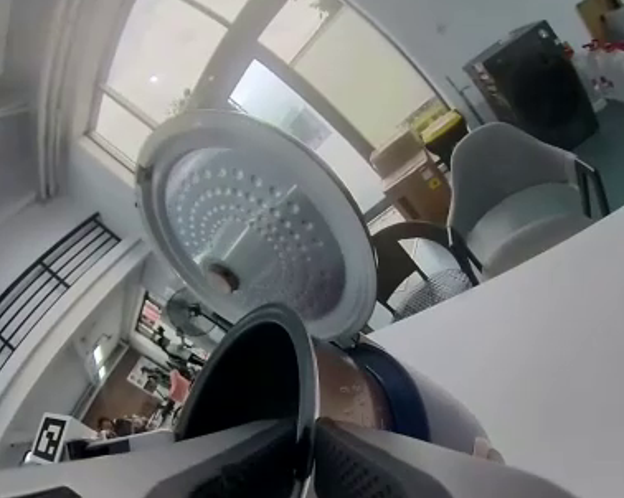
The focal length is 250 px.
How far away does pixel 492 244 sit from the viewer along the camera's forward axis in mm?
966

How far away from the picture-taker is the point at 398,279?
1.321m

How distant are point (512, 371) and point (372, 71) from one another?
3.433 m

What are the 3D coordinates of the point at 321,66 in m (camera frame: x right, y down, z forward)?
(0.114, -2.262, 2.886)

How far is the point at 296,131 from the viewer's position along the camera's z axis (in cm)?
341.7

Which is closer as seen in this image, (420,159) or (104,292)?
(420,159)

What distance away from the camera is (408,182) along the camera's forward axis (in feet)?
7.958

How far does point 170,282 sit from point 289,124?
13.889 ft

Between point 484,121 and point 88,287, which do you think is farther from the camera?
point 88,287

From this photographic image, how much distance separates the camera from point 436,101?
277.2 cm

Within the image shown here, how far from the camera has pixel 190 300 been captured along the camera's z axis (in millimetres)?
4299

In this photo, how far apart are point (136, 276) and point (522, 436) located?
6973mm

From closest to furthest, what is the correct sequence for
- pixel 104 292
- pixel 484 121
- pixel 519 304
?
pixel 519 304
pixel 484 121
pixel 104 292

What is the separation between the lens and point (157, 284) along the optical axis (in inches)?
215.28

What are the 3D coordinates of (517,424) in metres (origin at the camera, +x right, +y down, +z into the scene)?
(0.297, 0.232, 0.240)

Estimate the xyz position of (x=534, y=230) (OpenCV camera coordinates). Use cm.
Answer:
(88.0, -11.5, 83.2)

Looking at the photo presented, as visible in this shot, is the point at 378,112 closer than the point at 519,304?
No

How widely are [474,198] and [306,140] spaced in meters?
2.892

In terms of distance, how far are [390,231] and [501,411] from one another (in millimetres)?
1091

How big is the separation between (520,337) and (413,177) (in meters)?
2.302

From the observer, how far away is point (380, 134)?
3.182 metres

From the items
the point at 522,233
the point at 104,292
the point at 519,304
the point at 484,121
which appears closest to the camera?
the point at 519,304

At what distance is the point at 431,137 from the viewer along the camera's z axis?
2.476 meters
